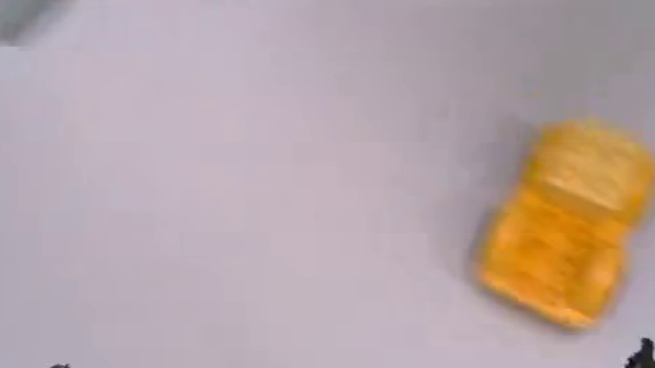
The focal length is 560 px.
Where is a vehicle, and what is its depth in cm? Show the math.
Pixel: (570, 223)
Opposite edges: (526, 308), (616, 129)
Apparent size = √((616 - 526)² + (308 - 129)²) = 200 px
Real size ≈ 9.3 cm
Depth = focal length × real size / apparent size = 560 × 9.3 / 200 = 26.0 cm
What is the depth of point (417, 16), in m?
0.35
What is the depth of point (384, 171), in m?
0.30
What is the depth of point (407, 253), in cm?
28.0
